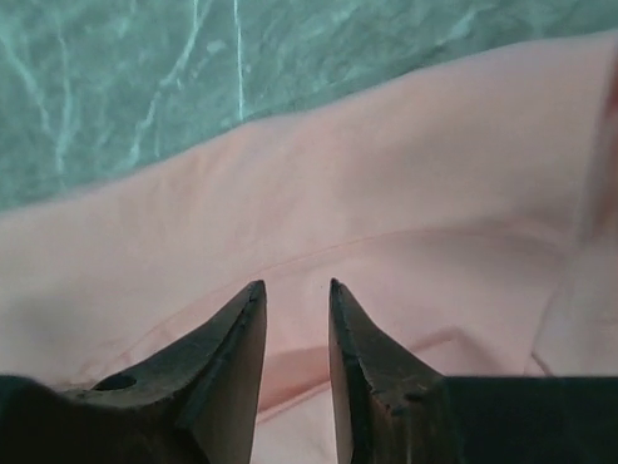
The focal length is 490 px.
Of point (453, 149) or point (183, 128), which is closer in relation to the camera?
point (453, 149)

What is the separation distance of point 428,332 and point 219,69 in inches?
5.90

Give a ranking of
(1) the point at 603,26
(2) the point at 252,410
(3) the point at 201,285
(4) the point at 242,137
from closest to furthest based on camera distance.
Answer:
1. (2) the point at 252,410
2. (1) the point at 603,26
3. (4) the point at 242,137
4. (3) the point at 201,285

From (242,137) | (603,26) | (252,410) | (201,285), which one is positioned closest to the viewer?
(252,410)

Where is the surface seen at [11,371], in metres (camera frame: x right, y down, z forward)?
(-0.184, 0.086, 0.303)

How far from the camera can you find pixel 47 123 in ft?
0.850

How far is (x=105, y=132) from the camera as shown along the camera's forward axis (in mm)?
249

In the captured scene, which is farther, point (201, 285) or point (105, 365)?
point (105, 365)

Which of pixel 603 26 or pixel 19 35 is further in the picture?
pixel 19 35

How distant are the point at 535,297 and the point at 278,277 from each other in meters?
0.112

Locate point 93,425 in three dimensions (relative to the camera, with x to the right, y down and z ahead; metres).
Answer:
(-0.019, 0.017, 0.044)

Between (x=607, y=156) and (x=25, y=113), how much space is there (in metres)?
0.276

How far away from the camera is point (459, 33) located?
0.621ft

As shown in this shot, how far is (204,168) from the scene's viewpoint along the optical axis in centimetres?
22.1

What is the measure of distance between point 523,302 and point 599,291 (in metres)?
0.029

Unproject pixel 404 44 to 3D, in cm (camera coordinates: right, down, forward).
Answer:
(3.8, -7.5, 19.6)

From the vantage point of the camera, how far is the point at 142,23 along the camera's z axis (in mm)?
231

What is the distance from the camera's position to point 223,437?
9.0 centimetres

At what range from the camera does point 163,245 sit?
0.242 metres

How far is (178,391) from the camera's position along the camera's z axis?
70 mm

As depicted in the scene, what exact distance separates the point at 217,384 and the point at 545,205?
0.511 ft

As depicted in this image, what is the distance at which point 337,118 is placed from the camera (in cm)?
19.9

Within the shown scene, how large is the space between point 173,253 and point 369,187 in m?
0.101
